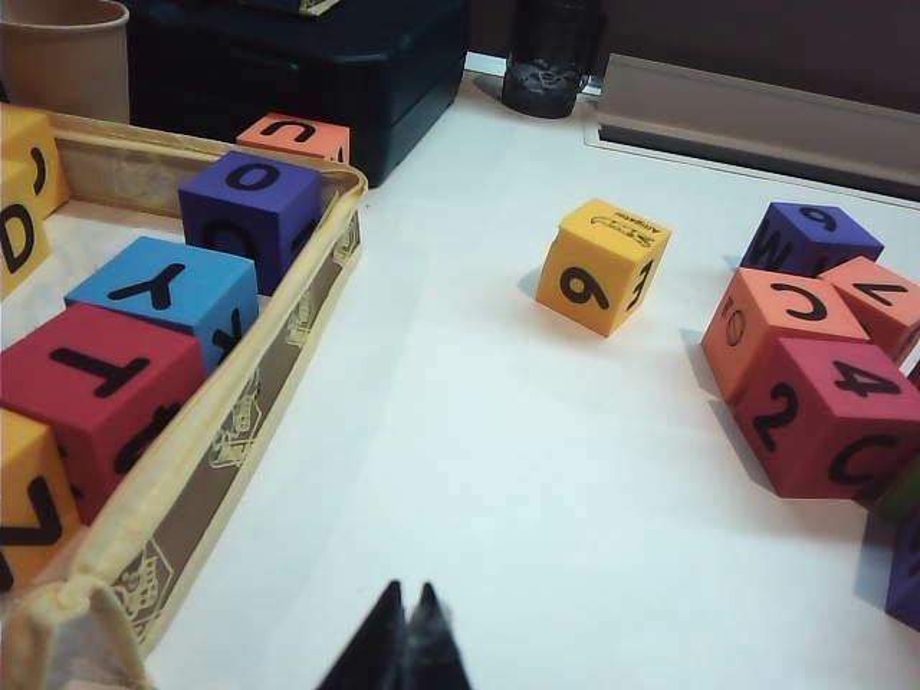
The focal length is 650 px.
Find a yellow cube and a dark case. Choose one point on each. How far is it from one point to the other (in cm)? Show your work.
Yellow cube: pixel (608, 250), depth ≈ 33.6 cm
Dark case: pixel (375, 65), depth ≈ 40.3 cm
Gap in the image plane ≈ 17.9 cm
Depth gap = 40.3 - 33.6 = 6.7 cm
Straight-line distance = √(gap in the image plane² + depth gap²) = √(17.9² + 6.7²) = 19.1 cm
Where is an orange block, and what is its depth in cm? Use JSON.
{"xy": [768, 305], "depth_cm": 31.2}
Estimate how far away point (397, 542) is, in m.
0.237
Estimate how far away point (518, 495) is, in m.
0.263
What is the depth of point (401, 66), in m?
0.433
